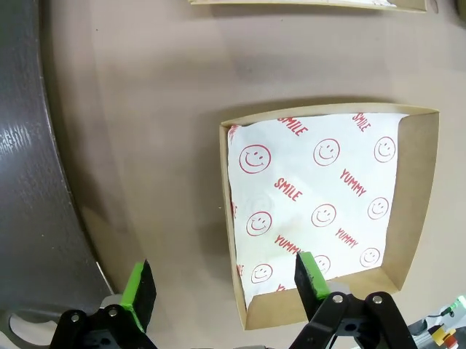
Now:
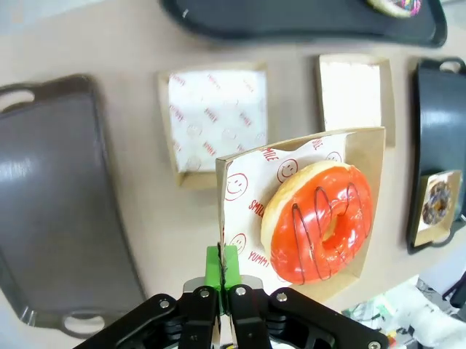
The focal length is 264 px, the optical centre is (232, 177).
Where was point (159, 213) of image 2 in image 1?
[146, 98]
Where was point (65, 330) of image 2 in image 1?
[10, 332]
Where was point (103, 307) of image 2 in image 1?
[55, 306]
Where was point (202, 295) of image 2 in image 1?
on the gripper
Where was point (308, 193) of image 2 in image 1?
out of view
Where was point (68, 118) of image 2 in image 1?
out of view
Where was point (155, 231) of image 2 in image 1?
[135, 146]
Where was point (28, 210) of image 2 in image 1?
out of view
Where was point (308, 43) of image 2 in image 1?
out of view
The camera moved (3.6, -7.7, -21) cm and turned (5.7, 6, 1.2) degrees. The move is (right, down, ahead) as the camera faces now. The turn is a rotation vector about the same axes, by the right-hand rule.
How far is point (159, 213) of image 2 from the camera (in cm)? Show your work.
Same point in image 1: (146, 98)
Lens distortion: too large to triangulate
Depth by eye ≈ 34.4 cm
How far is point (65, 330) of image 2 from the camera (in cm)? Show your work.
Same point in image 1: (10, 332)
Lens distortion: too large to triangulate
Depth by eye ≈ 34.0 cm
